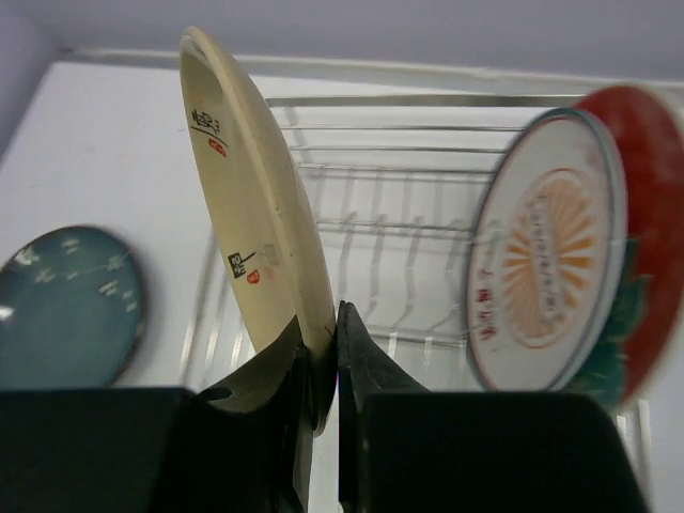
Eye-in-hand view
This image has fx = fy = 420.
The distance between the lens and pixel column 326, row 335 is 112 mm.
Along the camera's viewing axis, pixel column 575, row 270 is 243 mm out.
The distance from pixel column 170, row 35 to pixel column 604, row 80 is 525 mm.
